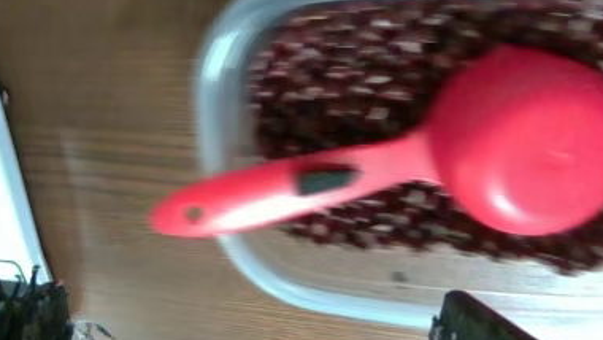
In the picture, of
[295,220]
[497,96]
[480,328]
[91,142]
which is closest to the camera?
[480,328]

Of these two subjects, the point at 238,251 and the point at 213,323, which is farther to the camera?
the point at 213,323

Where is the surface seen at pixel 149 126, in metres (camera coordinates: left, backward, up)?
(0.078, -0.257, 0.022)

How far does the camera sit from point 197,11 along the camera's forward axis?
9.02 inches

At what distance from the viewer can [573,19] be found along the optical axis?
15.5 centimetres

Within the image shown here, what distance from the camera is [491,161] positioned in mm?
152

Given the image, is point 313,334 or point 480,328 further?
point 313,334

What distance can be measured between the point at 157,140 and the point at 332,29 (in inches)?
4.94

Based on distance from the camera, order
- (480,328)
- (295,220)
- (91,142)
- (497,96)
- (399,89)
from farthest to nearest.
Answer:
1. (91,142)
2. (295,220)
3. (399,89)
4. (497,96)
5. (480,328)

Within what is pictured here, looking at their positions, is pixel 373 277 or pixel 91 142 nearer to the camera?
pixel 373 277

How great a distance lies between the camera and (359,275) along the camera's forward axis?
19.2 centimetres

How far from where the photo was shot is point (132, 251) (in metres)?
0.29

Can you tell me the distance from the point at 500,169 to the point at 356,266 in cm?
6.7

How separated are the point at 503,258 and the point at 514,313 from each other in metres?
0.02

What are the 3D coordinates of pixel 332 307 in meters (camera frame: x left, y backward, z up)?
(-0.010, -0.185, -0.047)

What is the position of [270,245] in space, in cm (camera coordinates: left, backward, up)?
(1.2, -19.4, -2.8)

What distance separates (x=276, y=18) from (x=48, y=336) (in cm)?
11.3

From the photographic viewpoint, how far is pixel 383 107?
0.18 meters

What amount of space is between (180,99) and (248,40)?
9.7 cm

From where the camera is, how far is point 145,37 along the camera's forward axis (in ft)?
0.78

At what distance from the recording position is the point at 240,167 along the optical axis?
0.18m

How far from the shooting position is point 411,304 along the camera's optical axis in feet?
0.59

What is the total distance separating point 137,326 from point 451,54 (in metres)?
0.24
